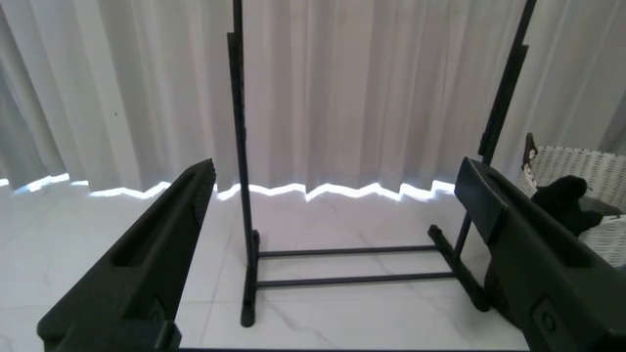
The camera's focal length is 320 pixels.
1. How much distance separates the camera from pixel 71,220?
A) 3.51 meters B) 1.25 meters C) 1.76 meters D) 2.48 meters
B
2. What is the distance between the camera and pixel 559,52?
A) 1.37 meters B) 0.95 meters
A
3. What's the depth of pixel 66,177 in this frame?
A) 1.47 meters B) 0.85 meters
A
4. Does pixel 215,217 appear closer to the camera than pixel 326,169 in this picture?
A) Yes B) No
A
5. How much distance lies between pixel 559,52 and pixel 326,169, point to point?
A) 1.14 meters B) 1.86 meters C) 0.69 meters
A
